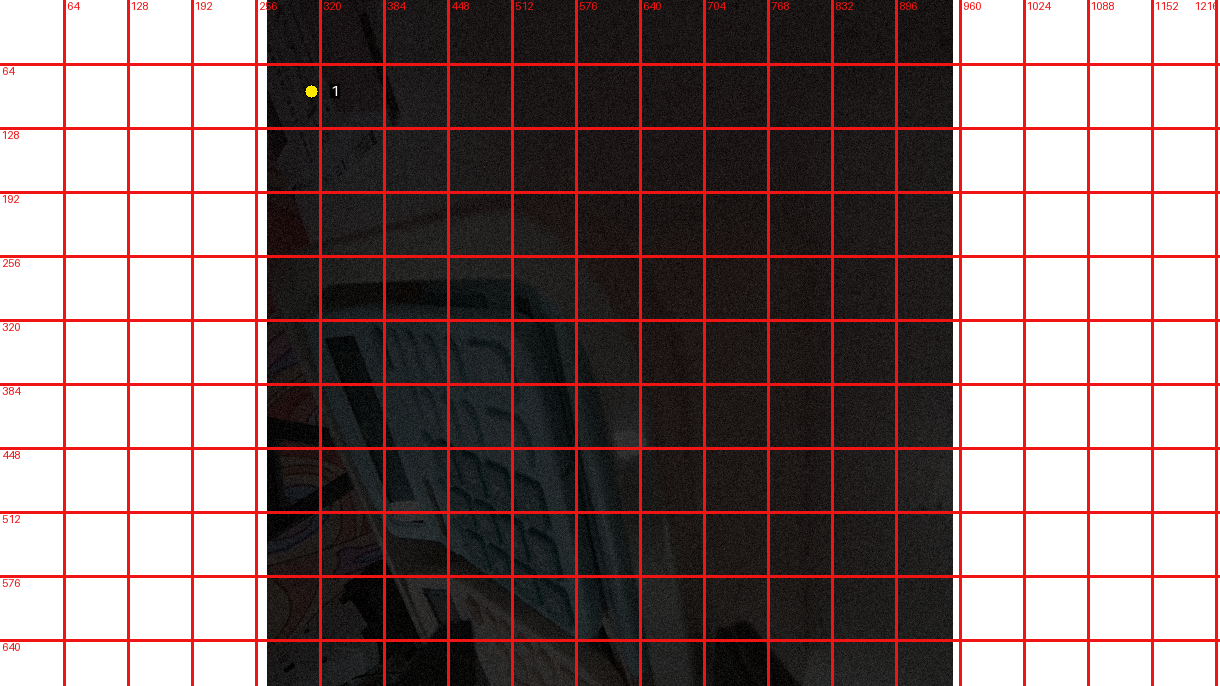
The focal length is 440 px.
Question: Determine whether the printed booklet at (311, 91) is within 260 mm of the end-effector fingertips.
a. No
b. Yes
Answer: a. No

